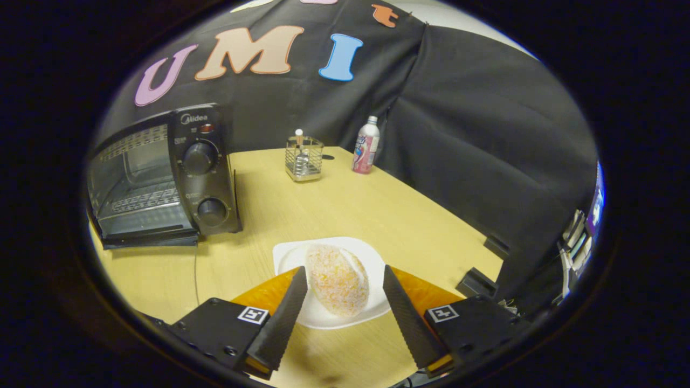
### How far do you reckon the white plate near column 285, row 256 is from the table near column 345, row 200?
21.1 centimeters

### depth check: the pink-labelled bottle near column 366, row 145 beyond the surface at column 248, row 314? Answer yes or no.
yes

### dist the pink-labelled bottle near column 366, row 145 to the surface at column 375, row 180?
12.4 centimeters

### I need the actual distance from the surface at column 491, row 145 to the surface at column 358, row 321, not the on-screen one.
79.2 centimeters

